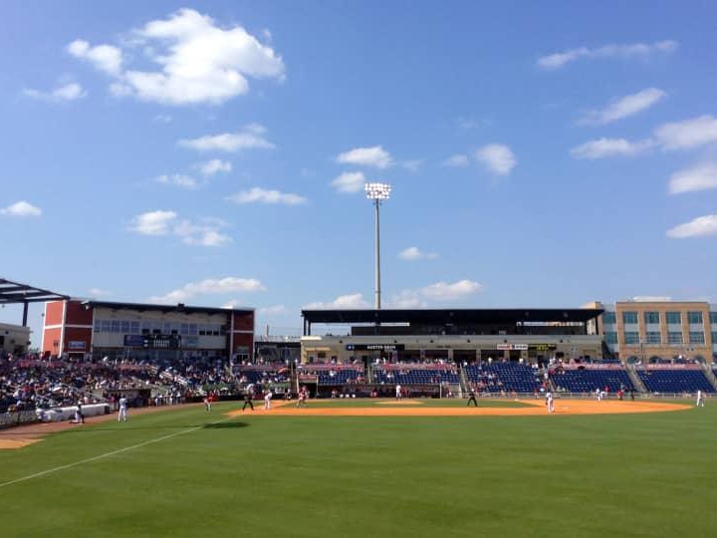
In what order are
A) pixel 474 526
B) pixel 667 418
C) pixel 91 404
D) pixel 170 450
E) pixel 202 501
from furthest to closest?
pixel 91 404, pixel 667 418, pixel 170 450, pixel 202 501, pixel 474 526

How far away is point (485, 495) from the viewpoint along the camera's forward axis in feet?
48.4

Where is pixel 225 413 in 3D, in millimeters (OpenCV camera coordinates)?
(-10865, 11828, 45998)

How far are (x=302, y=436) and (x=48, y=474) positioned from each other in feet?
40.7

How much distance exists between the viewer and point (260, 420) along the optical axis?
38.5 meters

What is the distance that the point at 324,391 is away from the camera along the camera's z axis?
7706 centimetres

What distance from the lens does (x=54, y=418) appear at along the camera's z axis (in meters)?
41.6

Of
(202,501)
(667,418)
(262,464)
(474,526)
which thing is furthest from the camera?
(667,418)

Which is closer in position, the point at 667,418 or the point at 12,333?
the point at 667,418

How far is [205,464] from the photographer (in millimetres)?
19981

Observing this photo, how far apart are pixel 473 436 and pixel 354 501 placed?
15064 mm

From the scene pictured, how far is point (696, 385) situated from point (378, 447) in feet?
228

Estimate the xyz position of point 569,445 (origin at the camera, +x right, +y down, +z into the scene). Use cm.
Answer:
(895, 754, 2464)

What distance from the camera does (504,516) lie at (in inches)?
500

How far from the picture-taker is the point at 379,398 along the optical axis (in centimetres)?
7423

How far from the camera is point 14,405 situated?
4221 cm

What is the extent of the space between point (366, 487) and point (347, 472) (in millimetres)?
2387

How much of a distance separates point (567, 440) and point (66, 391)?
1834 inches

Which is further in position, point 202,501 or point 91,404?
point 91,404

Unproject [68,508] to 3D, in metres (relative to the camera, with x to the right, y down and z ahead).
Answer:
(-7.16, 5.91, 13.75)

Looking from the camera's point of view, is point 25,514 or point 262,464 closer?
point 25,514

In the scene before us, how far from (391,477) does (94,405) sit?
38.5 metres

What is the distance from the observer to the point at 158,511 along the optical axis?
13.4 m
